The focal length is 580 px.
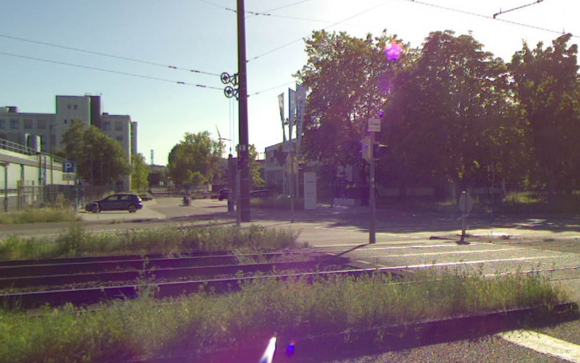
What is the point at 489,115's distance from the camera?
1555 inches

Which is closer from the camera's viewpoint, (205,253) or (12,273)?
(12,273)

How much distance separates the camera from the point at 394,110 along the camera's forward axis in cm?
4214

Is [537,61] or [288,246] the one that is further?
[537,61]

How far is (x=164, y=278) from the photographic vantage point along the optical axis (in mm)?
9263

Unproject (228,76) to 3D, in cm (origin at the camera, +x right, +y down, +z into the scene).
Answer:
(-302, -503, 2931)

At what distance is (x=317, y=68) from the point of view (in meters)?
60.2

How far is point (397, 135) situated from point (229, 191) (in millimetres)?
16446

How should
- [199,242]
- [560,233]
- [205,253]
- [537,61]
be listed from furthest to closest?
[537,61]
[560,233]
[199,242]
[205,253]

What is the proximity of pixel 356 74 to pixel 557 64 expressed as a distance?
1960 centimetres

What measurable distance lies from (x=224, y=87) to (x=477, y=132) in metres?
20.2

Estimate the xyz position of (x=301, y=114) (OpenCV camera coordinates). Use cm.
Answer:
(105, -551, 4967)

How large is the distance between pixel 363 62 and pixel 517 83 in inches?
858

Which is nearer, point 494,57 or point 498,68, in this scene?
point 498,68

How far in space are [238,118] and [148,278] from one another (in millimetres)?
20387

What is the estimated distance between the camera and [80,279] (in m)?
8.86

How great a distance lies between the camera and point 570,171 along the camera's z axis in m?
47.0

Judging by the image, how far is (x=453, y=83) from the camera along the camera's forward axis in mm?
41873

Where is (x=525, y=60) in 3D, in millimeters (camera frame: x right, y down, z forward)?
(15432, -7623, 36352)

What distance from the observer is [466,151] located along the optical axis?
38.3m

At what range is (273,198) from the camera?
4728 centimetres

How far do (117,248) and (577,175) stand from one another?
44.3 meters

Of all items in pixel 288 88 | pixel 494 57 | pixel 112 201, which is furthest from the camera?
pixel 288 88
